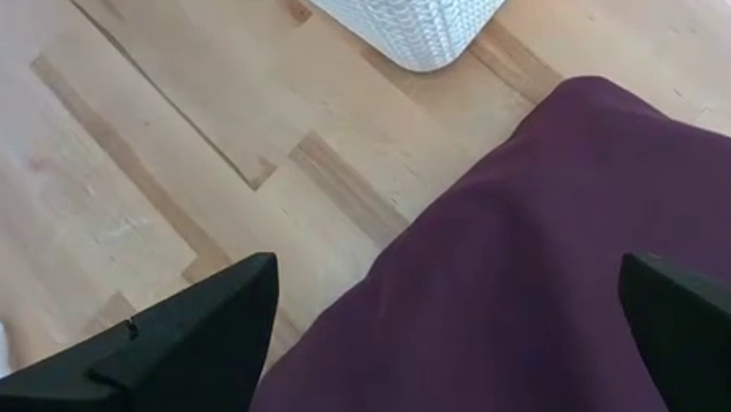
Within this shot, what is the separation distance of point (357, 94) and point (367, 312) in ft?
0.36

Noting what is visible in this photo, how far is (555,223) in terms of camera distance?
0.19 metres

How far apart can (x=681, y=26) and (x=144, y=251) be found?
287 millimetres

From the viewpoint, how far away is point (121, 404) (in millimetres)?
61

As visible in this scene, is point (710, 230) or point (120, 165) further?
point (120, 165)

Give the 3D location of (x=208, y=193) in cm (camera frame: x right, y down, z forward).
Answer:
(-7.9, -0.7, 27.8)

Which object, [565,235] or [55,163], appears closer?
[565,235]

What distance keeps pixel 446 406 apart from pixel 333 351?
5.1 centimetres

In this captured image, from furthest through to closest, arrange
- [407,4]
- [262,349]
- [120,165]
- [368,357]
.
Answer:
[120,165], [368,357], [407,4], [262,349]

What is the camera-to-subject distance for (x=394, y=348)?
20.9 centimetres

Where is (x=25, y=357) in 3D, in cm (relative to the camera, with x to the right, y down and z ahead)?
(-17.9, 8.0, 29.7)

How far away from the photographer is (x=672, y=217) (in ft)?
0.61

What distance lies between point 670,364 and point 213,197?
0.23 metres

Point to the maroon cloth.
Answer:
(610,275)

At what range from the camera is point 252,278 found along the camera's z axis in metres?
0.09

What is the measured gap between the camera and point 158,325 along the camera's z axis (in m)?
0.07

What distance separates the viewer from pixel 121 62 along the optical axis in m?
0.30

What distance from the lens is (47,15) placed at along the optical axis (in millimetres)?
318
